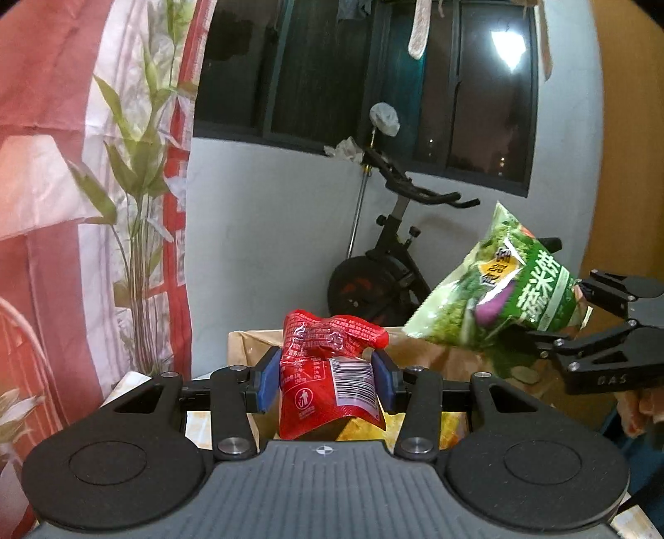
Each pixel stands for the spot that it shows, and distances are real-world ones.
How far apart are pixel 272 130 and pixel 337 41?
0.748m

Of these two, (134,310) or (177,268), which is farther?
(177,268)

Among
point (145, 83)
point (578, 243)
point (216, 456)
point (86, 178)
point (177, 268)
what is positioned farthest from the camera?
point (578, 243)

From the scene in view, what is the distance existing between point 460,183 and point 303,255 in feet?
2.777

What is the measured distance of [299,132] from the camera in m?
1.412

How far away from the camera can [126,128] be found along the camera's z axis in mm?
401

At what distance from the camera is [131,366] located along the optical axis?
1.768 ft

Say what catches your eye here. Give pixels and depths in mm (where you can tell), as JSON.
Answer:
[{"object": "red snack packet", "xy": [332, 373], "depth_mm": 131}, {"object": "brown paper bag", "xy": [452, 365]}]

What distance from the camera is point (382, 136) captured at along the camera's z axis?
5.403 ft

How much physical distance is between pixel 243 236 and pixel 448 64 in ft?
4.891

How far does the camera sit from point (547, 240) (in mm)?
879

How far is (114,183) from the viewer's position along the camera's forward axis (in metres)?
0.413

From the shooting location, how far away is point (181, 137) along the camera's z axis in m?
0.599

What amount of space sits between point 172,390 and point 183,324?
75.7cm

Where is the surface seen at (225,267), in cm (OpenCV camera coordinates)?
(-38.8, -5.3, 117.3)

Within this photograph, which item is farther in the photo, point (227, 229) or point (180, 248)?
point (227, 229)

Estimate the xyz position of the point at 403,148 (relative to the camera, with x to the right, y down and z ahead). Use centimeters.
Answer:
(45.8, -77.4, 165.1)

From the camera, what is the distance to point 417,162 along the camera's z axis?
5.258 feet
